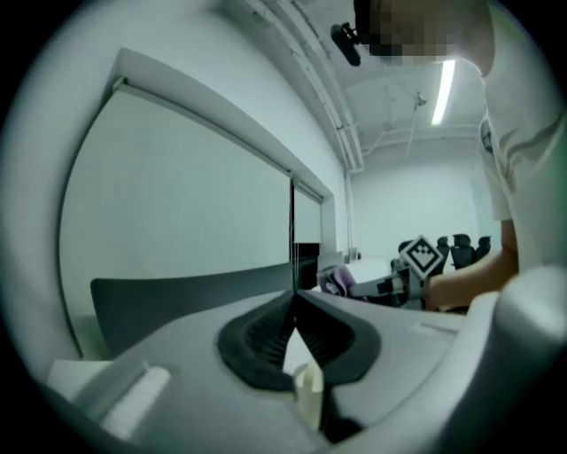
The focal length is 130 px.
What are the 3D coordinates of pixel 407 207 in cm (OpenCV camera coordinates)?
(243.5, -35.8, 218.0)

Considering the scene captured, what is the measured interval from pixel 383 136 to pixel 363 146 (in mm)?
546

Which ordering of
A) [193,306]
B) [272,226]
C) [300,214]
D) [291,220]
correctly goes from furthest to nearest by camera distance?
[300,214] → [291,220] → [272,226] → [193,306]

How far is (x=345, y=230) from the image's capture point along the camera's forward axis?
7.714 feet

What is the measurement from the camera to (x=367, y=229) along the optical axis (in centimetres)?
262.5

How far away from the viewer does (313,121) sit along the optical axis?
147.2 centimetres

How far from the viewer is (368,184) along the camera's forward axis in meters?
2.693

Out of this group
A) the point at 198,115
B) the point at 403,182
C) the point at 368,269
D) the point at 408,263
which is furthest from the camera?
the point at 403,182

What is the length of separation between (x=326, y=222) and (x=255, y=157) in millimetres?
1310

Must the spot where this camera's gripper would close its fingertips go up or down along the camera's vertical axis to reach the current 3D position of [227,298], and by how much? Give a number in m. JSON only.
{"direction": "down", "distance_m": 0.208}

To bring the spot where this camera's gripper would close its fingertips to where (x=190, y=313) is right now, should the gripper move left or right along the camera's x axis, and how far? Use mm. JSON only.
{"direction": "left", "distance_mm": 306}

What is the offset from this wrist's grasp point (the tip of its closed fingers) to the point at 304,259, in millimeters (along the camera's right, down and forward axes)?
(172, 342, 1405)

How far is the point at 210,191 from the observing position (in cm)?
58.1

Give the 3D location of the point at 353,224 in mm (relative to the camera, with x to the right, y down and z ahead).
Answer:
(1364, -13, 2676)

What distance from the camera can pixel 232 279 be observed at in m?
0.445

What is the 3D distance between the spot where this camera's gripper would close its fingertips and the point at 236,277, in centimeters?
42.7

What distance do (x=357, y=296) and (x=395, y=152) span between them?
364.9 centimetres

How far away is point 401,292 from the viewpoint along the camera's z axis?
18.7 cm

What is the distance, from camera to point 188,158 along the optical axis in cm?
48.3

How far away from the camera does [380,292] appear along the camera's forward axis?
0.200 meters

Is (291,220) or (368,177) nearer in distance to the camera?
(291,220)

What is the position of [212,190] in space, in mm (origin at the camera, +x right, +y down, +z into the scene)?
(-376, -173, 589)

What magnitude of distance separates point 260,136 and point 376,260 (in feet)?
8.863

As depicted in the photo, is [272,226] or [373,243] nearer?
[272,226]

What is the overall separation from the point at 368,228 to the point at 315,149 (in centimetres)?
207.5

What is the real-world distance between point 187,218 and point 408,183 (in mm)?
3534

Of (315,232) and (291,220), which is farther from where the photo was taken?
(315,232)
